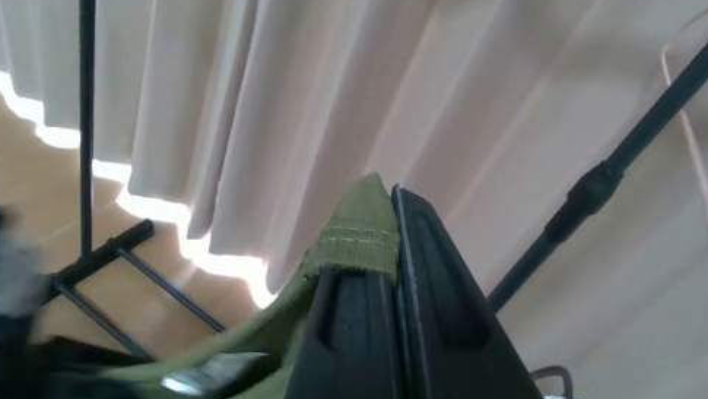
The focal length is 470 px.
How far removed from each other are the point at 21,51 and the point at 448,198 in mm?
992

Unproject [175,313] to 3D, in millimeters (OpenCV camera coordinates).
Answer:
(-379, 243, 1006)

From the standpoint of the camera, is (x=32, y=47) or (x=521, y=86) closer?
(x=521, y=86)

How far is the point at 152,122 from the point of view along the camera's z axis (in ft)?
3.293

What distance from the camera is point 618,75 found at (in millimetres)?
648

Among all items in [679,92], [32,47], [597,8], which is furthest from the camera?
[32,47]

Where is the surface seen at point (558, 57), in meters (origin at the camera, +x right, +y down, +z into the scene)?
(0.276, -0.191, 0.653)

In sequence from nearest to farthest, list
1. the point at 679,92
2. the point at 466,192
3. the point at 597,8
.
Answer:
1. the point at 679,92
2. the point at 597,8
3. the point at 466,192

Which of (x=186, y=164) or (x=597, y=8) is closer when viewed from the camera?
(x=597, y=8)

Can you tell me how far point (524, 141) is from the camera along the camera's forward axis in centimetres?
73.8

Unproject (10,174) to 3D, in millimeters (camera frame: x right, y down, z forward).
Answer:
(-807, -58, 1115)

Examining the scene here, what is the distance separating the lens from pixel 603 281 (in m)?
0.824

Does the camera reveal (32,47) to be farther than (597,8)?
Yes

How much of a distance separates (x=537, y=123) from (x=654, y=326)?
445 millimetres

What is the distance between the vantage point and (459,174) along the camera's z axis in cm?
81.1

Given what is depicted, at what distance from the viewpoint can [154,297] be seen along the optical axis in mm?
1016

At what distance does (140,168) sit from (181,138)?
16.7cm

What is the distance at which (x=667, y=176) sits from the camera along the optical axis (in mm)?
694

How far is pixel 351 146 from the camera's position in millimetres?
854

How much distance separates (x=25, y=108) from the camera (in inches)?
46.67

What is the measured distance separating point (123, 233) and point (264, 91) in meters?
0.522

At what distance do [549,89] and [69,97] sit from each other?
3.451 feet

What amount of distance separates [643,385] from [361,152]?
2.312 ft
